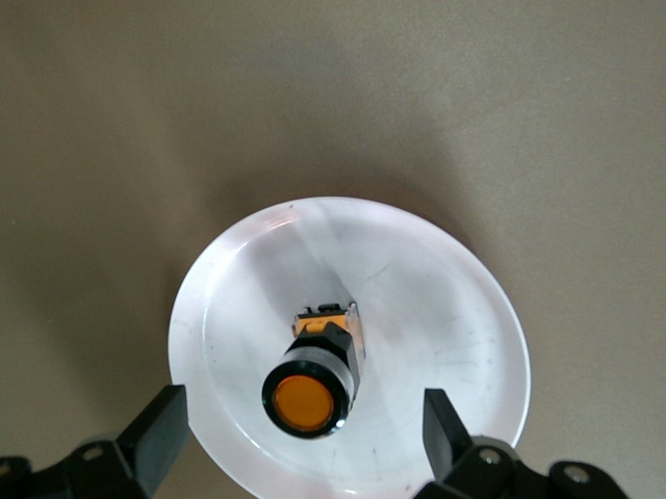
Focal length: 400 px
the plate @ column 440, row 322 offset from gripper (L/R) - Right: 6.5 cm.
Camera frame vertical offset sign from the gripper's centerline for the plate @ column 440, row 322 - Up.
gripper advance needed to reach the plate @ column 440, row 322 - 4.3 cm.
